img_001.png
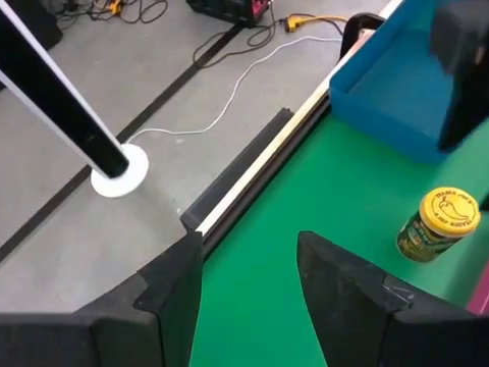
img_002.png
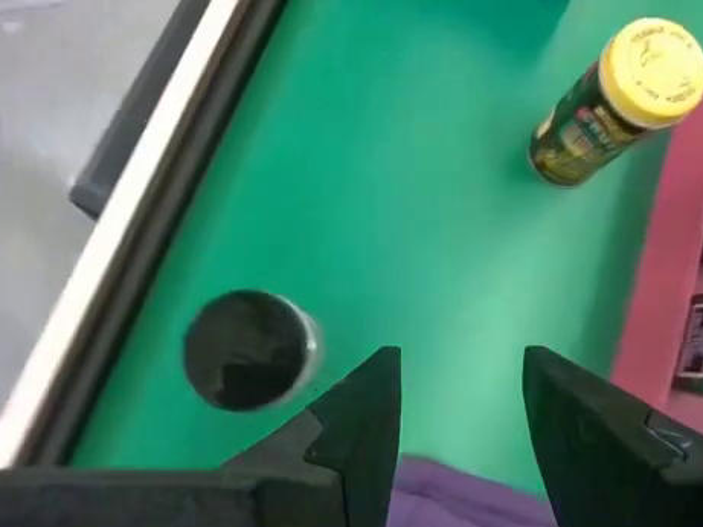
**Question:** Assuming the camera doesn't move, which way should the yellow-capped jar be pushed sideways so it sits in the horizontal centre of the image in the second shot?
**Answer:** left

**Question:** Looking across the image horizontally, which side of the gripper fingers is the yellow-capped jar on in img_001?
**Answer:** right

